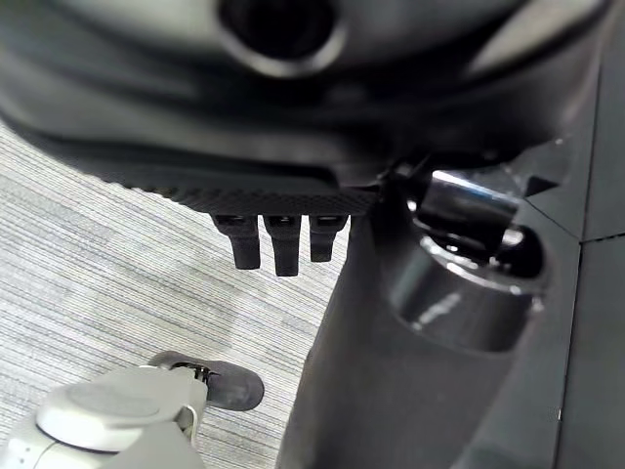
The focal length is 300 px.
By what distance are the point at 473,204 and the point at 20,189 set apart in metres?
0.639

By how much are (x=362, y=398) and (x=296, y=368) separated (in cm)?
56.9

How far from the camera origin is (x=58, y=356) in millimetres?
447

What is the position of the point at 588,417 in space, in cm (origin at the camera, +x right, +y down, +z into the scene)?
(47.4, 30.7, 53.5)

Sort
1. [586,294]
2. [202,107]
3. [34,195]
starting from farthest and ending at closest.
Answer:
[586,294] → [34,195] → [202,107]

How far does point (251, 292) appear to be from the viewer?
57.9cm

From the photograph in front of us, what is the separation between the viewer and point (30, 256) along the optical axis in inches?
17.53

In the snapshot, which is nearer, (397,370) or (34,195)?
(397,370)

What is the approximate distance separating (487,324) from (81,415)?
0.896 feet

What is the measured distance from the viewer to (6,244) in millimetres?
434

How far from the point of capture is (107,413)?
21.9cm

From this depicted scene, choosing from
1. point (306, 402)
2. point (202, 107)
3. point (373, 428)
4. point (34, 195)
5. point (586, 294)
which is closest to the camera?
point (202, 107)

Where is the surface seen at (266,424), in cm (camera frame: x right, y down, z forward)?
(-11.7, 33.4, 56.5)

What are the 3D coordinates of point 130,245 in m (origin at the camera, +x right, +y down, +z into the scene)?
(-0.334, -0.004, 0.502)

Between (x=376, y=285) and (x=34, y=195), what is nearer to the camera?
(x=376, y=285)

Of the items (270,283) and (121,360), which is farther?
(270,283)

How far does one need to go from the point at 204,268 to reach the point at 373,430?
531mm

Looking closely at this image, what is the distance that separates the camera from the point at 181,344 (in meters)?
0.519

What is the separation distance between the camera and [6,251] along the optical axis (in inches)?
17.06

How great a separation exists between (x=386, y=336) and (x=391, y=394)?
0.015 m

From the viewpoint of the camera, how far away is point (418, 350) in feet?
0.206

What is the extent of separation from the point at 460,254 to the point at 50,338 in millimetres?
606

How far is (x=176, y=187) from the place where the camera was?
0.234 ft
